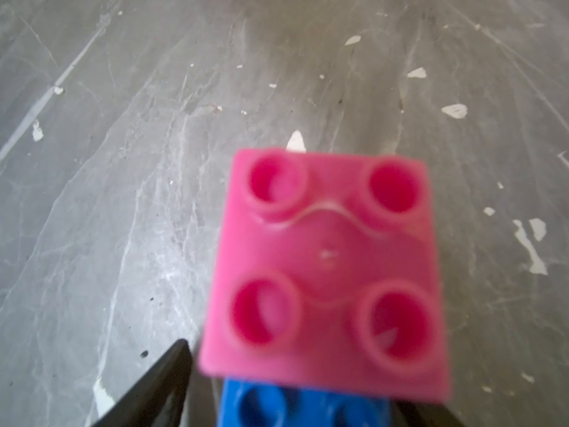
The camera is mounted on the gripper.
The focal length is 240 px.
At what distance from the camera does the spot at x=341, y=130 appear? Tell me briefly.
Maybe 133 mm.
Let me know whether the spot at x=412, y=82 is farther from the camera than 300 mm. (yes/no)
no
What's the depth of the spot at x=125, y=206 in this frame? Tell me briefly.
Its depth is about 120 mm.
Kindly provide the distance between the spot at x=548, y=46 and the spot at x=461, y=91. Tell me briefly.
Somewhere around 65 mm.
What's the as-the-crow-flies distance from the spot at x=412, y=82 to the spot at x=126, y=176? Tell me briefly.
roughly 167 mm
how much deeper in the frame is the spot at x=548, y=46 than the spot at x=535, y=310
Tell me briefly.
by 44 mm
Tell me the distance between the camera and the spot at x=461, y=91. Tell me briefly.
The camera is 140 mm from the spot at x=461, y=91.
